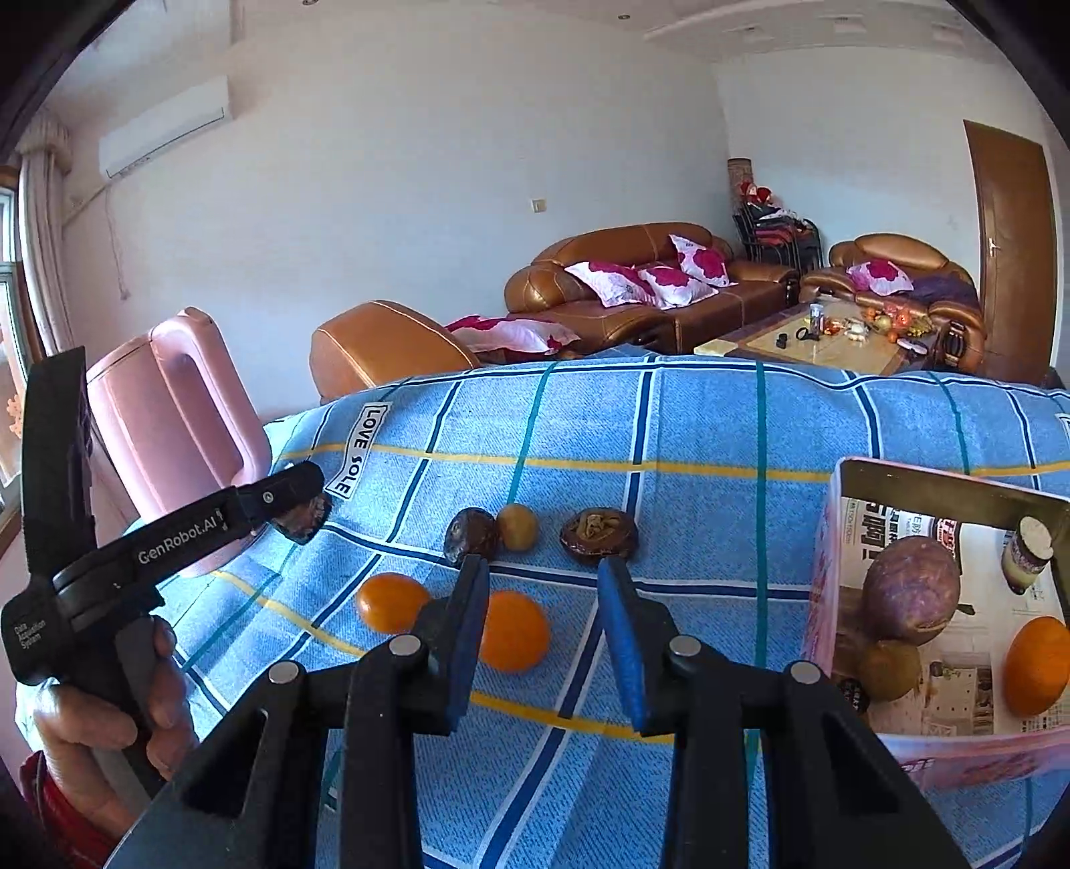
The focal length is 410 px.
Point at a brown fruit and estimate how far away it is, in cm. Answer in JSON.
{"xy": [518, 526], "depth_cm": 23.2}
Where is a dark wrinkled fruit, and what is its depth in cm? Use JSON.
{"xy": [473, 529], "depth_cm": 22.4}
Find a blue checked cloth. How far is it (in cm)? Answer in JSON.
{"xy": [719, 454], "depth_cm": 23.4}
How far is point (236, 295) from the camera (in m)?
1.554
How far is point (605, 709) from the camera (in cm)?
14.5
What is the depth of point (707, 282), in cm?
242.9
